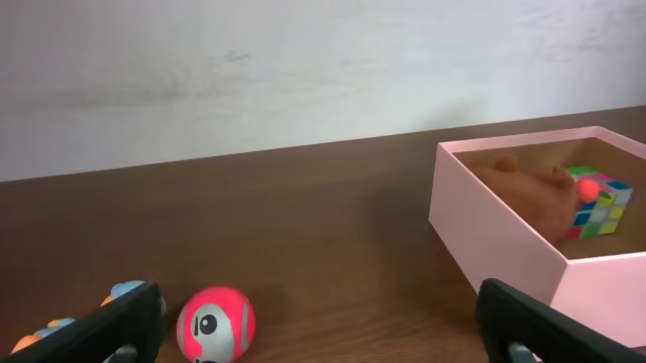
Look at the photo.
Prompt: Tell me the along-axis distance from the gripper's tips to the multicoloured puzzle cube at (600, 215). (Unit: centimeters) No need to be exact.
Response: approx. 21 centimeters

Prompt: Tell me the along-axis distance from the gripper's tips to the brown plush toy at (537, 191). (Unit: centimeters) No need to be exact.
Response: approx. 19 centimeters

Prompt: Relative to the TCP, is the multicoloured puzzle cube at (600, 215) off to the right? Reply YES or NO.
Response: YES

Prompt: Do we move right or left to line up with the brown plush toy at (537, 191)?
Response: right

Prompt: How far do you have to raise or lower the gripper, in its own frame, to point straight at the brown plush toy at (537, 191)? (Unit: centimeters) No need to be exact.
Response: down by 7 centimeters

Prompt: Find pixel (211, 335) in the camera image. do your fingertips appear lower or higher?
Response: higher

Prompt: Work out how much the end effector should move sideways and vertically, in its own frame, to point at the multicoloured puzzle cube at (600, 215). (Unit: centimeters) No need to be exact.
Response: right by 28 centimeters; down by 10 centimeters

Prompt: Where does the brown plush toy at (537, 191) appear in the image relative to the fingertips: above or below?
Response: above

